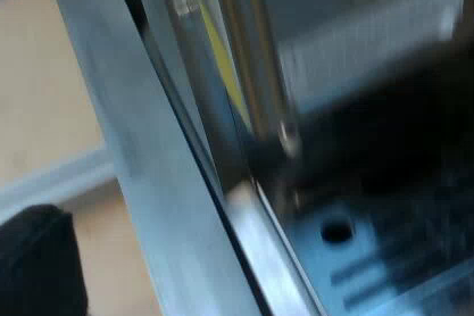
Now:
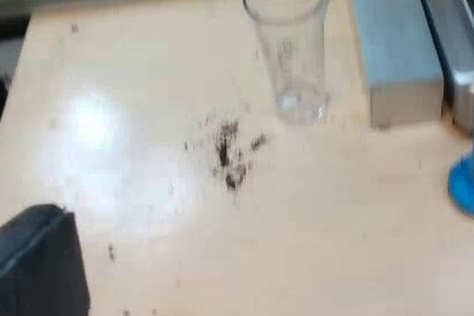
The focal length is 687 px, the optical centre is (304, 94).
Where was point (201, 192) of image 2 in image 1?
out of view
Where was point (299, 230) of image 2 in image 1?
out of view
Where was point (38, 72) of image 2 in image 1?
out of view
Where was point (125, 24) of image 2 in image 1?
out of view
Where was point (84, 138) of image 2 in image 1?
out of view
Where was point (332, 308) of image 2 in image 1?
out of view
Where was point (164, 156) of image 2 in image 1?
out of view
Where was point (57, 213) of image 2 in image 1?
on the gripper
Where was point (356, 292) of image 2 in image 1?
out of view
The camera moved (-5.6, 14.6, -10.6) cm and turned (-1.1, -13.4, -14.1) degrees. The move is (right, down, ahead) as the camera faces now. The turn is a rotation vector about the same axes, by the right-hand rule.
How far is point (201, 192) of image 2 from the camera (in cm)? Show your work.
In image 1: out of view, so can't triangulate
Depth by eye ≈ 47.8 cm
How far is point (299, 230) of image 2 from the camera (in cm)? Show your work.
In image 1: out of view, so can't triangulate
Depth by eye ≈ 45.2 cm
